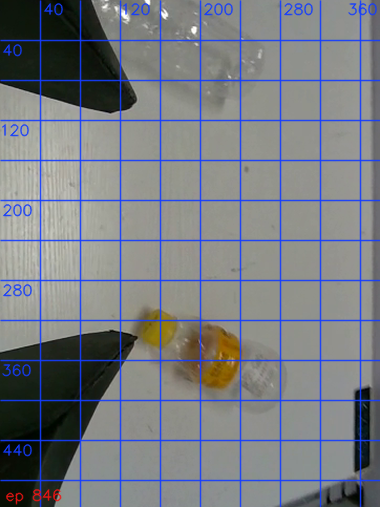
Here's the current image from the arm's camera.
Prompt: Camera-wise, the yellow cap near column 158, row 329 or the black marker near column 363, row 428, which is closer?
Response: the yellow cap

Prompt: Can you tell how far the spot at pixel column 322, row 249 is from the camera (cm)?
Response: 52.4 cm

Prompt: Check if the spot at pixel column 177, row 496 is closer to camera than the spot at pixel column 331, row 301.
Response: yes

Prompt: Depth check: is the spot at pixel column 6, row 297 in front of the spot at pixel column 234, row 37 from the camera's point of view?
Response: yes

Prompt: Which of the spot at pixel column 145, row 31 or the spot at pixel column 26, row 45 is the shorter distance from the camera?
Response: the spot at pixel column 26, row 45

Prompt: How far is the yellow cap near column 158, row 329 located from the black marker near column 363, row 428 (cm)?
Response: 36.8 cm

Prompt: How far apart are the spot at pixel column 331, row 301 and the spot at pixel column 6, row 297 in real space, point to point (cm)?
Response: 38.9 cm

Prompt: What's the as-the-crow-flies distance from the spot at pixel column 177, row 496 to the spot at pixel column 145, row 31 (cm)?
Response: 45.5 cm

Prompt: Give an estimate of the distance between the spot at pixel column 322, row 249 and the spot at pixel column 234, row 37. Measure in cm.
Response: 27.4 cm

